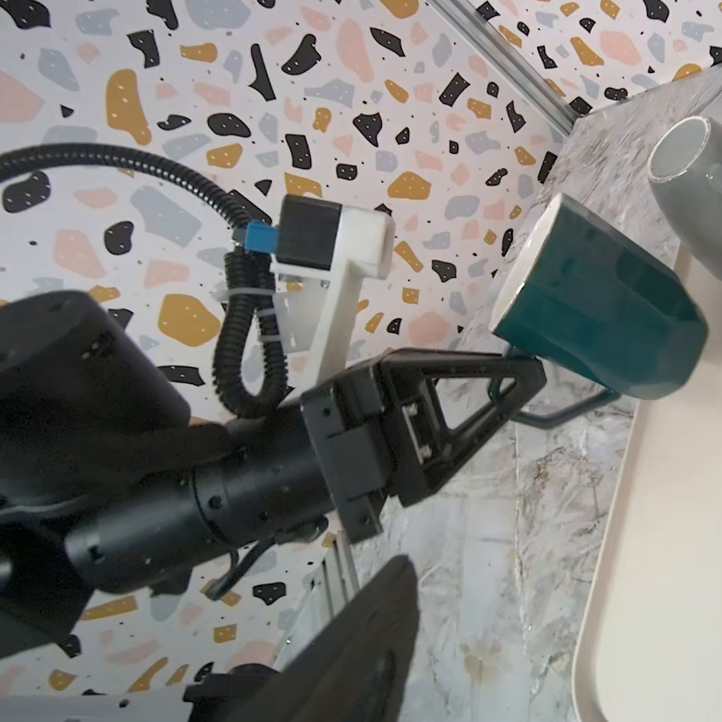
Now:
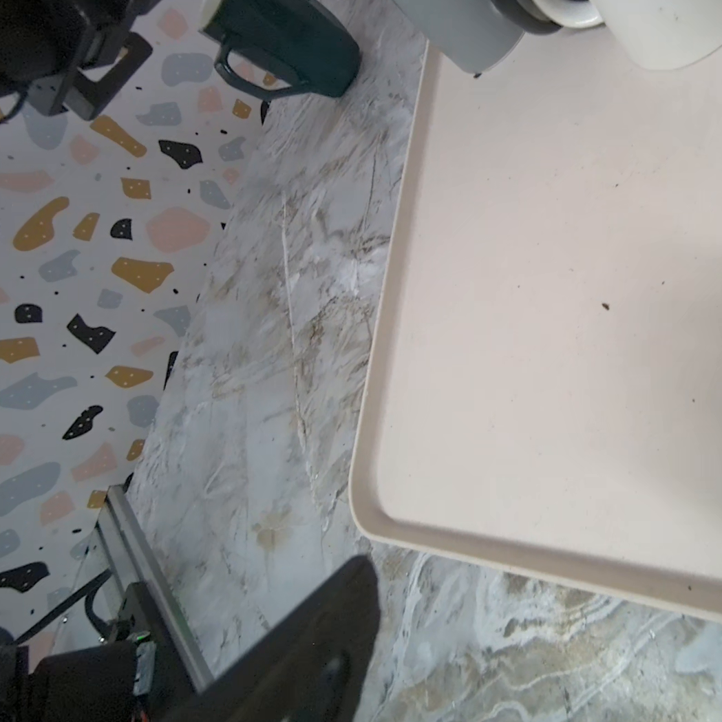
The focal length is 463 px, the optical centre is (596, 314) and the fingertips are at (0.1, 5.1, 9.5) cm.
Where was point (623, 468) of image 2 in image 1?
out of view
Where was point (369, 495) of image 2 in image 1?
[591, 694]
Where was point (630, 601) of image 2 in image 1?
out of view
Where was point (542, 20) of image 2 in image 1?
out of view
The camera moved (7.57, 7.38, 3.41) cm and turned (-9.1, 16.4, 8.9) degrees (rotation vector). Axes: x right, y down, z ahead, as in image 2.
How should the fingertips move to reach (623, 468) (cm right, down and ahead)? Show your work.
Same point in image 1: out of view, so can't triangulate
Depth by eye ≈ 19.7 cm
Right of the camera ≈ 1.2 cm
Down from the camera ≈ 6.1 cm
Offset = (right, down, depth) - fingertips = (1.2, 6.1, 19.7) - (0.1, 5.1, 9.5) = (1.1, 1.0, 10.2) cm
Between the fingers? no
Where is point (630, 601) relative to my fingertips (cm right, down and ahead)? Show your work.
Same point in image 1: out of view, so can't triangulate
Depth by eye ≈ 17.1 cm
Right of the camera ≈ 1.3 cm
Down from the camera ≈ 9.9 cm
Offset = (right, down, depth) - fingertips = (1.3, 9.9, 17.1) - (0.1, 5.1, 9.5) = (1.2, 4.8, 7.6) cm
Between the fingers? no
